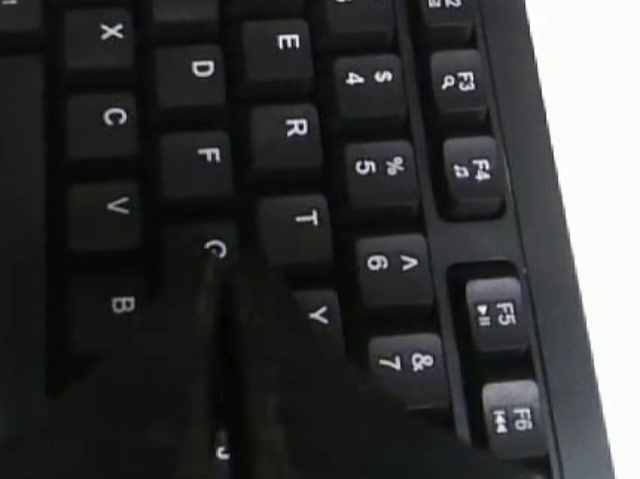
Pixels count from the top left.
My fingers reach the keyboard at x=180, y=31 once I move 8 millimetres left, 39 millimetres up and 56 millimetres forward.
